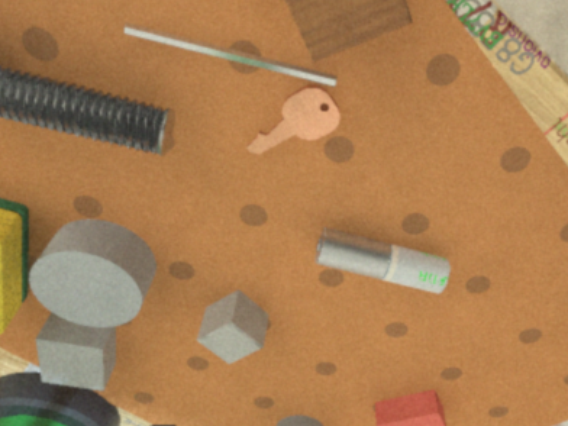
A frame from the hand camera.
- Can you tell me which is farther away, the key at (300, 119) or the cylinder at (94, 273)?
- The cylinder.
- Is the battery at (381, 261) or the block at (410, 416) the nearer one?
- The battery.
- What distance is there between the block at (410, 416) and the key at (300, 119)?
- Roughly 21.2 cm.
- Can you tell if the spot at pixel (402, 289) is more than 20 cm away from the camera? Write 1 for yes and 0 for no.
- 1
- Calculate the distance from the cylinder at (94, 273) to the spot at pixel (477, 381).
- Roughly 23.6 cm.
- Tell me which of the spot at pixel (436, 152) and the spot at pixel (397, 338) is more distant from the lens.
- The spot at pixel (397, 338).
